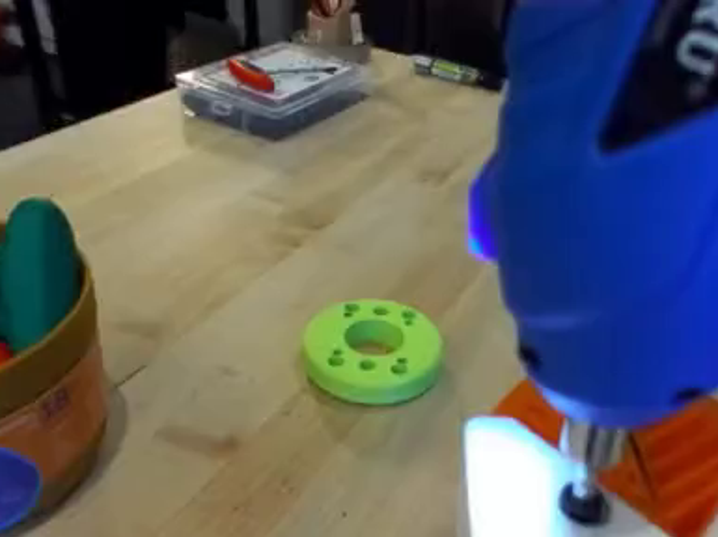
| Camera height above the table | 0.284 metres |
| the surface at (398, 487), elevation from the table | 0.000 metres |
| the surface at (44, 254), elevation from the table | 0.113 metres |
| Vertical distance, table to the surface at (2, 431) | 0.070 metres |
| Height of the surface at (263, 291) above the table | 0.000 metres |
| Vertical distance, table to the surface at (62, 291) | 0.098 metres |
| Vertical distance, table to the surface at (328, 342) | 0.020 metres |
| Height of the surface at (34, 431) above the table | 0.061 metres |
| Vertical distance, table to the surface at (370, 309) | 0.020 metres |
